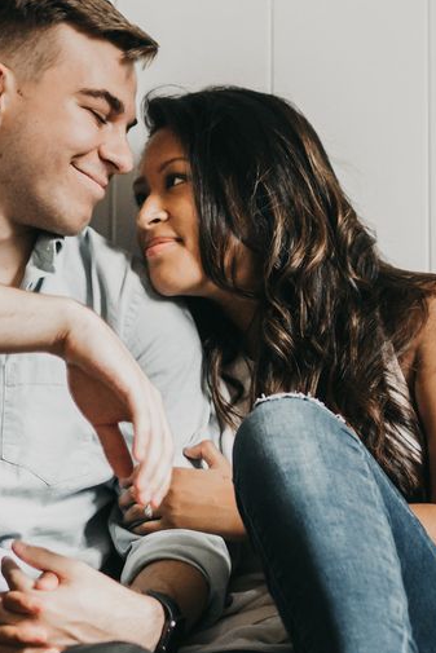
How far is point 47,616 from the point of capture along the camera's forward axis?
3.84 ft

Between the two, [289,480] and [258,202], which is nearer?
[289,480]

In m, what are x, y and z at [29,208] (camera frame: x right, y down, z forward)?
(-0.23, -0.14, 1.54)

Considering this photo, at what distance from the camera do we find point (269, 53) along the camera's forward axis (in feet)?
5.87

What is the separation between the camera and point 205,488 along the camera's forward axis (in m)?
1.42

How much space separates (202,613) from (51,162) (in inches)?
21.8

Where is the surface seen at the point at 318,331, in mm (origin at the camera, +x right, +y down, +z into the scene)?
(120, 6, 1558)

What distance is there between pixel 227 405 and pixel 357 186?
388 mm

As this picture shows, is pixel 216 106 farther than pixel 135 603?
Yes

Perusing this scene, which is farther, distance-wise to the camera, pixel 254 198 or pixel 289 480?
pixel 254 198

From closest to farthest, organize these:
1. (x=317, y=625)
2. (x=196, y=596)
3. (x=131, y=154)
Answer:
(x=317, y=625) → (x=196, y=596) → (x=131, y=154)

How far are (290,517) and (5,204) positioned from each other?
62 centimetres

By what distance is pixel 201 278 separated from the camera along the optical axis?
159 centimetres

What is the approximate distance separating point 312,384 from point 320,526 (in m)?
0.45

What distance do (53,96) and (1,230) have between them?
173 millimetres

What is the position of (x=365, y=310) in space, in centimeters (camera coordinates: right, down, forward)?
(18, -2, 158)

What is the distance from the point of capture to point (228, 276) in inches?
62.7

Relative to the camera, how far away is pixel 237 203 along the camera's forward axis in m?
1.59

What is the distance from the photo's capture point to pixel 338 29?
5.89ft

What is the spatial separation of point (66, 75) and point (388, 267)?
47 cm

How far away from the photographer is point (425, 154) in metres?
1.79

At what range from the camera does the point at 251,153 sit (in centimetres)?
159

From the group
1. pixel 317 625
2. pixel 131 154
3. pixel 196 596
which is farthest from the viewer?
pixel 131 154
